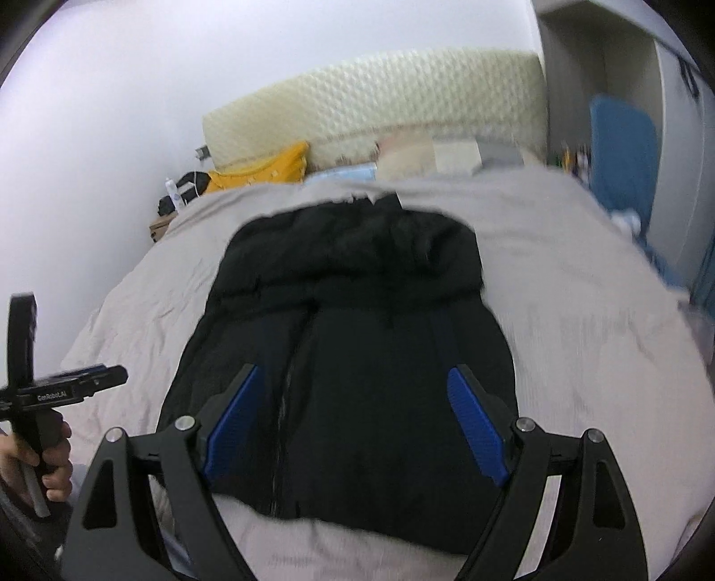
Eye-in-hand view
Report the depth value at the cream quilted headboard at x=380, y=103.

Around 98.2 cm.

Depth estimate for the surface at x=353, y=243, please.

Around 37.8 cm.

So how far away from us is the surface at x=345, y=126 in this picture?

Around 108.8 cm.

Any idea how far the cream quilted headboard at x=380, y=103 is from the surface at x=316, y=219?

Around 92.1 cm.

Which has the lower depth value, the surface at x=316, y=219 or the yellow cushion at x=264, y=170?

The surface at x=316, y=219.

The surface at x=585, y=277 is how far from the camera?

Around 38.8 cm.

